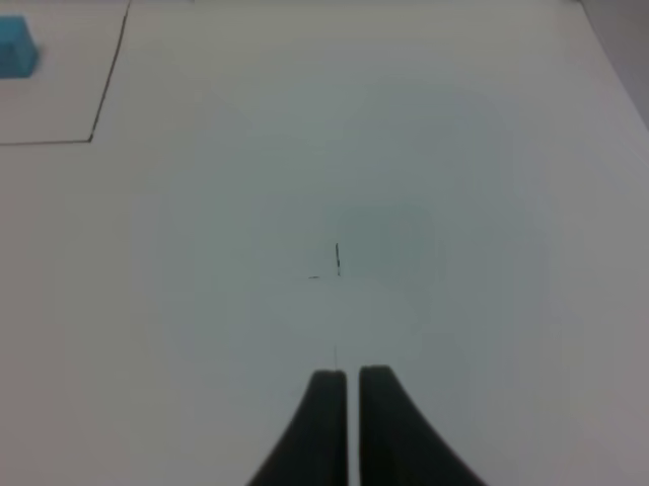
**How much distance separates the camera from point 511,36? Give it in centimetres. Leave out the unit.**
63.1

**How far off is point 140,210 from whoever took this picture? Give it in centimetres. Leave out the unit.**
47.4

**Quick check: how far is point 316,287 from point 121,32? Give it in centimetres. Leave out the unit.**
37.3

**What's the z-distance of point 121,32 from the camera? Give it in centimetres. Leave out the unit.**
62.7

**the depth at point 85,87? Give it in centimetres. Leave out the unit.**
56.7

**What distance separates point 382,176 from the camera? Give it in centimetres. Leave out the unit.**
50.2

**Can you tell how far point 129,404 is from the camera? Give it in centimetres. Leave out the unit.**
37.5

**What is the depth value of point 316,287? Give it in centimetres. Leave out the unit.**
43.1

